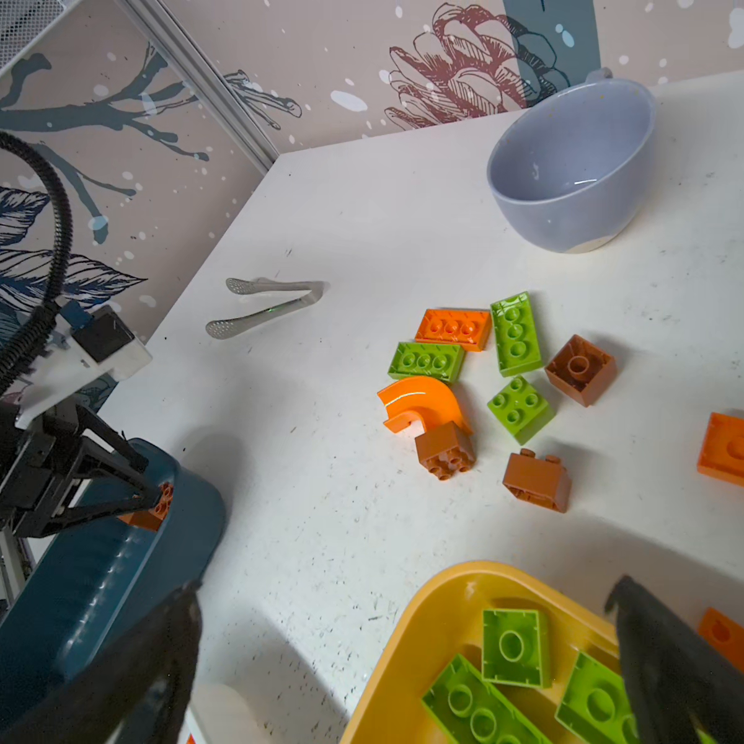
Considering only the image's vertical axis, the way the green brick at pixel <475, 714> lies from the small brown lego at pixel <582, 370> is down.
Since the orange plate at pixel <438, 631> won't move, the small brown lego at pixel <582, 370> must go to the left in the image to meet it.
Direction to move the gripper sideways, toward the green brick at pixel <475, 714>: right.
Considering only the image's vertical axis, the way the green square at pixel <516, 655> lies from the small brown lego at pixel <582, 370> is down.
The gripper backs away from the green square by moving to the left.
